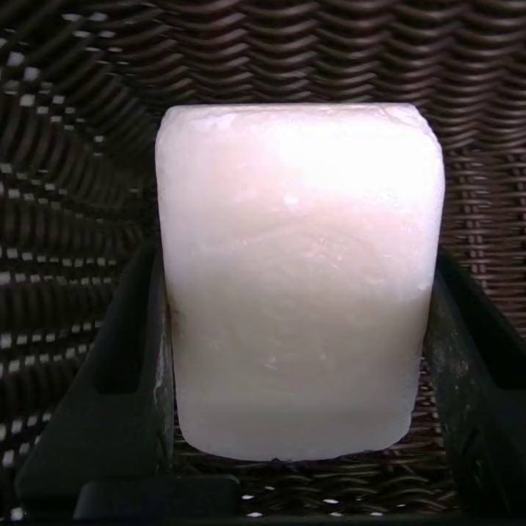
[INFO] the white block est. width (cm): 6.1
